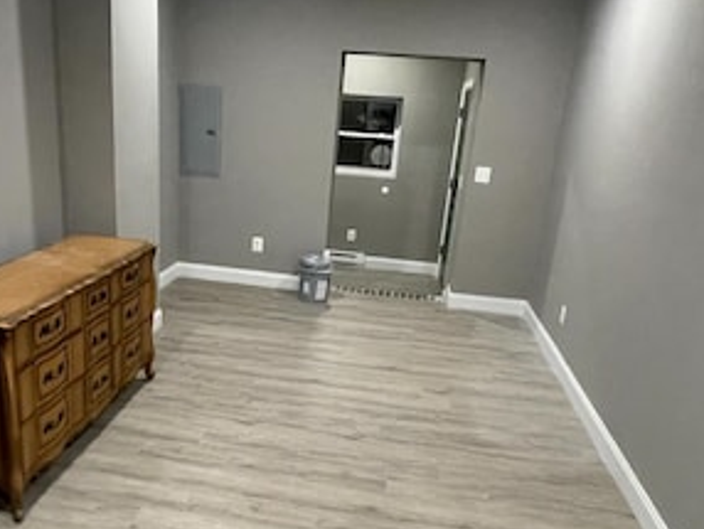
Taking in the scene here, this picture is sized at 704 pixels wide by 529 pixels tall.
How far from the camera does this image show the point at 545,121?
5.26 metres

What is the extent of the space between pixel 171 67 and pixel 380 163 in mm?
2727

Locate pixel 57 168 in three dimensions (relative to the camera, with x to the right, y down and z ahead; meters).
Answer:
(-1.70, -0.54, 3.54)

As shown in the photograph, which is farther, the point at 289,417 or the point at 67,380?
the point at 289,417

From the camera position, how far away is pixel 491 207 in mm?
5445

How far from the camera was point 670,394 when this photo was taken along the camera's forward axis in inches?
108

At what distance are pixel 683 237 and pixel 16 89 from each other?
3.21 m

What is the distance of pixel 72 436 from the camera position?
8.91 ft

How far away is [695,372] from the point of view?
2570 millimetres

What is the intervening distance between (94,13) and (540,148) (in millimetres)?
3459

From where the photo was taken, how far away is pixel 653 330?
118 inches

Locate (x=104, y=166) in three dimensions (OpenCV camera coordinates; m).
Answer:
(-1.44, -0.55, 3.58)

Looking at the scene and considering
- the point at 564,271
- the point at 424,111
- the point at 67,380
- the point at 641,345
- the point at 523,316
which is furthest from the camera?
the point at 424,111

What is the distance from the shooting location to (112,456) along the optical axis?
2.80 m

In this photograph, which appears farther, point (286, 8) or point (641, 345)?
point (286, 8)

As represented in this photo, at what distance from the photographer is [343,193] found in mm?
7285

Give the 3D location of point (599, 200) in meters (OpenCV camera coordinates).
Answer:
(1.49, -0.37, 4.07)

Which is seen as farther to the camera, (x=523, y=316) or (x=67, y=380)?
(x=523, y=316)

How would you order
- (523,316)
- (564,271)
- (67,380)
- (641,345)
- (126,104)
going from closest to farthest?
(67,380), (641,345), (126,104), (564,271), (523,316)

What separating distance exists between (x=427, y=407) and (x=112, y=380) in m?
1.79

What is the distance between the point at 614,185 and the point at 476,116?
67.2 inches

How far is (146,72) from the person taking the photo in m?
4.03

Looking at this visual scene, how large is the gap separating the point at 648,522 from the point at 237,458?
1.82 meters
